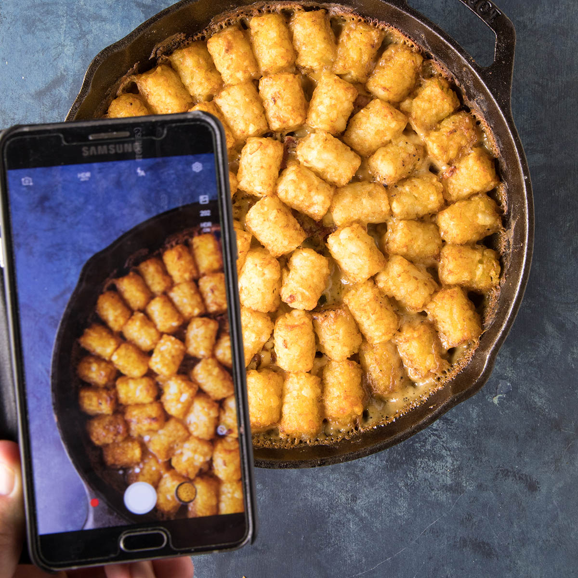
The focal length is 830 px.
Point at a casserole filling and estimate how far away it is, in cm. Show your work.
Location: (341, 213)
Edge pixels: (282, 5), (396, 413)
Apparent size = √((396 - 282)² + (413 - 5)²) = 424 px
Physical size ≈ 25.0 cm
Depth = focal length · physical size / apparent size = 830 · 25.0 / 424 = 48.9 cm
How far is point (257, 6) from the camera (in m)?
0.498
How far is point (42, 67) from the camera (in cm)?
55.1
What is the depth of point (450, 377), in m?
0.512
